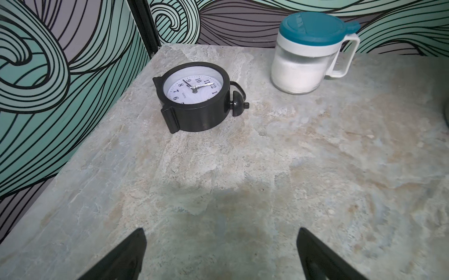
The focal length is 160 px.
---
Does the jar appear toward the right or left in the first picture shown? Right.
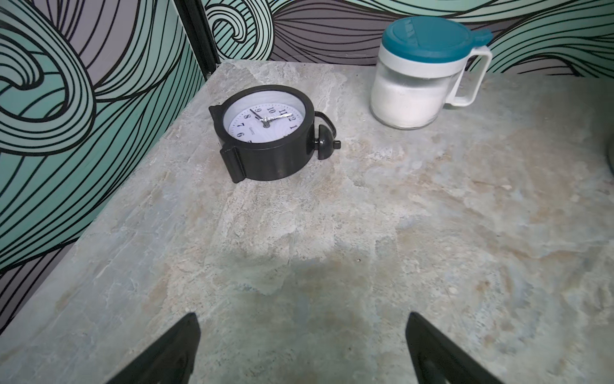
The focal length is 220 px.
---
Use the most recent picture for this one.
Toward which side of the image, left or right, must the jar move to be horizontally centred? Left.
